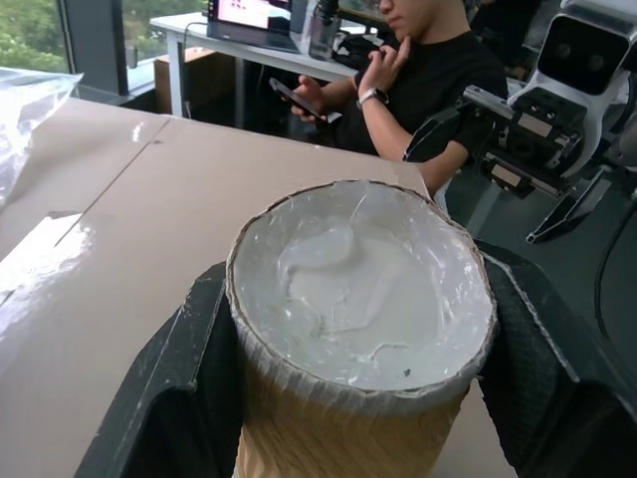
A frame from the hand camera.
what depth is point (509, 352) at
It's about 6.9 cm away.
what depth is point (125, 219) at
It's about 38.9 cm away.
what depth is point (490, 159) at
It's about 25.9 cm away.
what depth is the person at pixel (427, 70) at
It's about 89.6 cm away.
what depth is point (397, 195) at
It's about 9.0 cm away.
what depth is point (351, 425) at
It's about 6.4 cm away.
